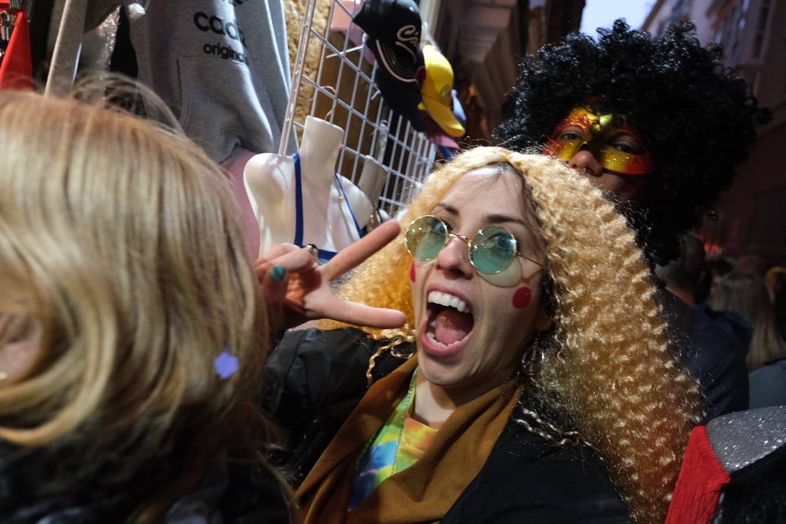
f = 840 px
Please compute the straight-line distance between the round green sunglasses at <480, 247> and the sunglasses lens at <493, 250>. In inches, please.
roughly 0.5 inches

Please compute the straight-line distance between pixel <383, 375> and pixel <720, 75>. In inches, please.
roughly 24.8 inches

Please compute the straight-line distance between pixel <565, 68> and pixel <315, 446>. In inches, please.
roughly 26.0 inches

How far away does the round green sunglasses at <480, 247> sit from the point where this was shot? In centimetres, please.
Roughly 80.0 centimetres from the viewpoint.

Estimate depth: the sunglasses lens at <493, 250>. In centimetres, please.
That's 79.8 centimetres.

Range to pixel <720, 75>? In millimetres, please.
Around 1114 millimetres.

